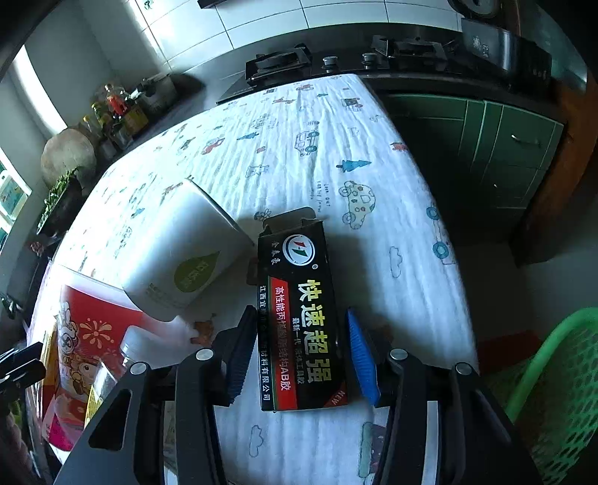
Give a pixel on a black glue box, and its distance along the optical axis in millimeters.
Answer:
(299,317), 115 millimeters

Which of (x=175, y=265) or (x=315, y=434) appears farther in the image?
(x=175, y=265)

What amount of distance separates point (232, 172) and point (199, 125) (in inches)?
10.29

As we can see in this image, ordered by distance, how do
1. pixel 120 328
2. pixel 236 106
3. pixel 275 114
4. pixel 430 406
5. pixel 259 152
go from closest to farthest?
pixel 430 406
pixel 120 328
pixel 259 152
pixel 275 114
pixel 236 106

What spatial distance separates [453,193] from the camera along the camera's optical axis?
62.3 centimetres

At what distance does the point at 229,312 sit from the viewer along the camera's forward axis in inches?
5.96

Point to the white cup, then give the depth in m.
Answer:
(183, 246), 0.124 m

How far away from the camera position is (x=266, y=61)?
0.529 metres

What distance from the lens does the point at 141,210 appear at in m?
0.266

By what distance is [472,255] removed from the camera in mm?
825

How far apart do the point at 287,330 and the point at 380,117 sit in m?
0.267

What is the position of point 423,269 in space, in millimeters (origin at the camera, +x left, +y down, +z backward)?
(-80, 10, -131)

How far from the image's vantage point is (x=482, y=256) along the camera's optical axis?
80.7 centimetres

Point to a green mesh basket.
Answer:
(552, 391)

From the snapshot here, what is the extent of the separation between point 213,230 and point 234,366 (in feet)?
0.256

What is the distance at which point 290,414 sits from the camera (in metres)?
0.107

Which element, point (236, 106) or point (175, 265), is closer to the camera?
point (175, 265)

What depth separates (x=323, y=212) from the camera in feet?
0.577

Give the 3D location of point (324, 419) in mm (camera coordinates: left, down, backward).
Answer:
(-14, 90, -101)

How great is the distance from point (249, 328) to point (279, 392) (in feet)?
0.114
